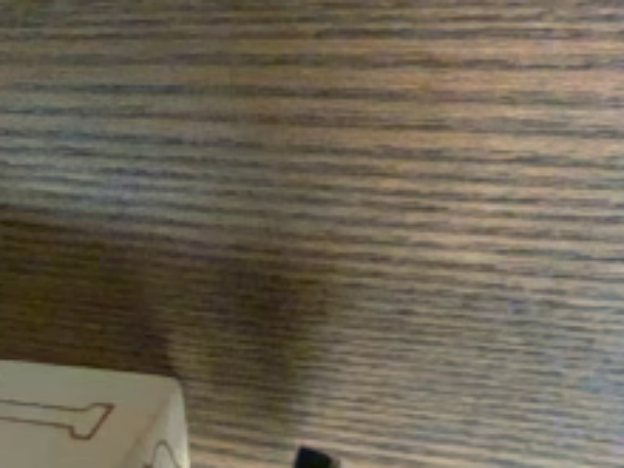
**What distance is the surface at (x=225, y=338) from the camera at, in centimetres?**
~10.8 cm

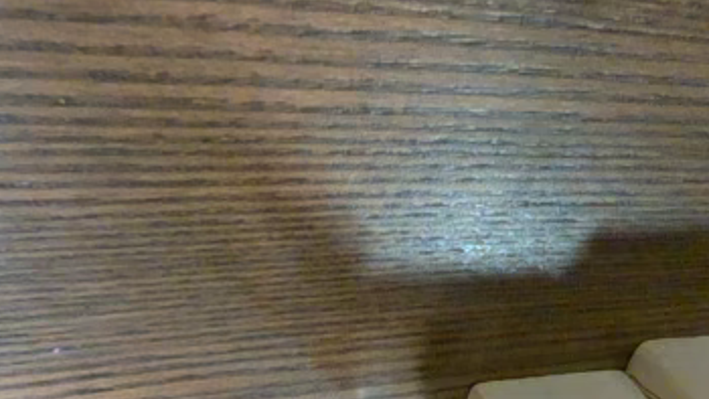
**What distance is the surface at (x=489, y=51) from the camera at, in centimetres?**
~7.8 cm

